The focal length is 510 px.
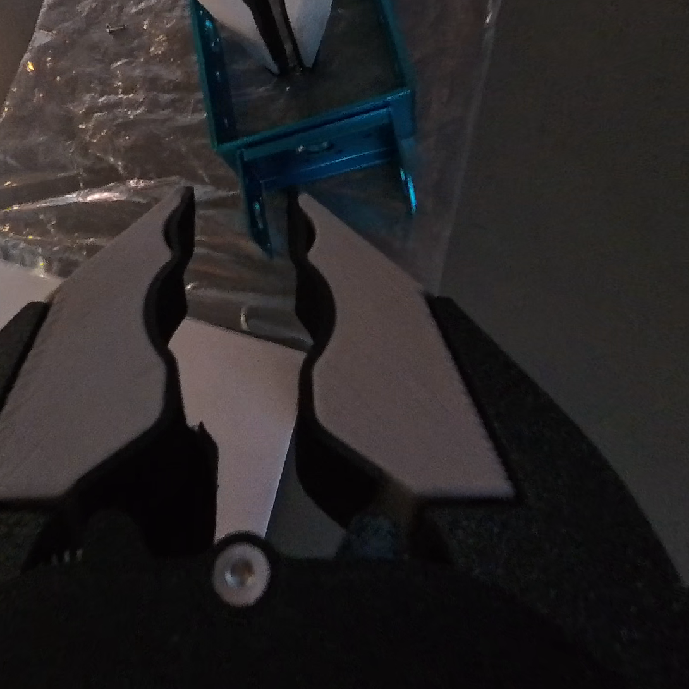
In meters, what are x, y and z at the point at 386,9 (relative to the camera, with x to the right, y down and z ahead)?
(0.012, -0.090, 0.126)

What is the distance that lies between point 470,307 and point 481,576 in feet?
0.289

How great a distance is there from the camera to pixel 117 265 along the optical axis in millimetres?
94

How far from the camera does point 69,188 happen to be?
164 millimetres

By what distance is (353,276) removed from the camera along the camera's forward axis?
0.332ft

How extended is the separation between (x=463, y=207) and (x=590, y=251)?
3.2 centimetres

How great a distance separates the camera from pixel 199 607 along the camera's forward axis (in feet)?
0.175

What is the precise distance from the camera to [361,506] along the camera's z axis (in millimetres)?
78

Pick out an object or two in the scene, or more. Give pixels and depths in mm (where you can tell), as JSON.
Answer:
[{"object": "dark grey table", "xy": [627, 97], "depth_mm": 141}, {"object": "crinkled clear plastic sheet", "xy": [102, 110]}, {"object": "blue metal U-shaped bracket assembly", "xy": [312, 156], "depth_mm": 137}]

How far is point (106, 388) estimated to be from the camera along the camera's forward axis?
0.242 ft

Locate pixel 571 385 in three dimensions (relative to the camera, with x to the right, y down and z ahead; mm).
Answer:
(53, 7, 140)

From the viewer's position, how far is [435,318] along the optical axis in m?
0.095

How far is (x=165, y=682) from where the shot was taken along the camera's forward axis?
1.92 inches
